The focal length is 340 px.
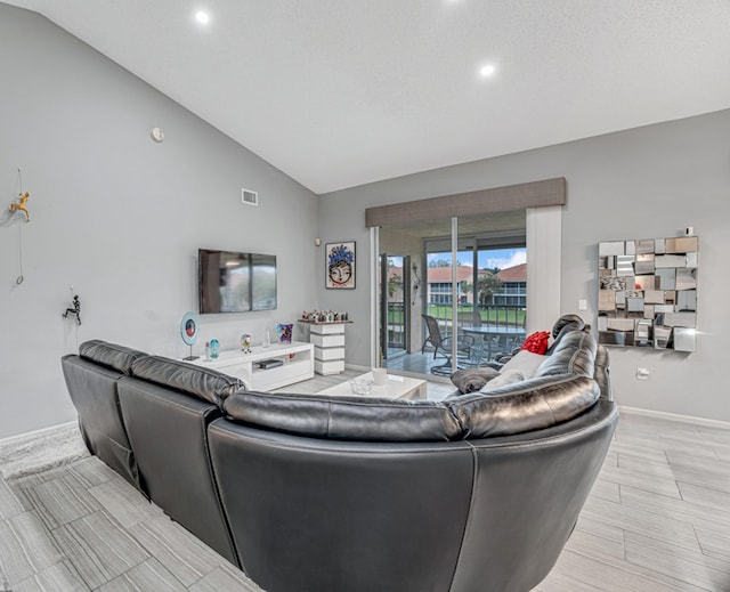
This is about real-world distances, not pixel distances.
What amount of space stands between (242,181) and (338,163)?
1.32m

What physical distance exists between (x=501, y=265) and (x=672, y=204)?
165 cm

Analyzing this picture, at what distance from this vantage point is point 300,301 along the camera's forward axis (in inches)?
216

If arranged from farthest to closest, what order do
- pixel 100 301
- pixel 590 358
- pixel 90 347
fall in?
pixel 100 301 > pixel 90 347 > pixel 590 358

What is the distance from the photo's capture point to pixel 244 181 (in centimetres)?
464

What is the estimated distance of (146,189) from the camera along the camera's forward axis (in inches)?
144

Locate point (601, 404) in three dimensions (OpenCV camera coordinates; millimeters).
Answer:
(852, 390, 1229)

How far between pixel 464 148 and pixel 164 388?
3.91 m

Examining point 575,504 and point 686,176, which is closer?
point 575,504

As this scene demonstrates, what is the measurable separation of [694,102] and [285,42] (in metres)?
3.58

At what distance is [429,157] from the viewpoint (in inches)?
171

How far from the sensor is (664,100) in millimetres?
3010

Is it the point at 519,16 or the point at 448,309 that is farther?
the point at 448,309

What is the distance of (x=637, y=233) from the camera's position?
3.38 metres

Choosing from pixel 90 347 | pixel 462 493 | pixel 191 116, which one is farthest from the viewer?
pixel 191 116

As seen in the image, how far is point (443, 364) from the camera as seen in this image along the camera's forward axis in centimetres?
477

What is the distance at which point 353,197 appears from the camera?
5.37 meters

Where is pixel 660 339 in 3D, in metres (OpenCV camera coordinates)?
(2.84, 0.42, 3.28)

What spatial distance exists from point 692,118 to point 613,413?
3579 millimetres

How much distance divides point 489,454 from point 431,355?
407 centimetres

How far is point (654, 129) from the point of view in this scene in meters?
3.29

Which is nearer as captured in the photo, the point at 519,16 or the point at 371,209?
the point at 519,16

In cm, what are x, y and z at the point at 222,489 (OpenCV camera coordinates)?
(-50, 68, 120)
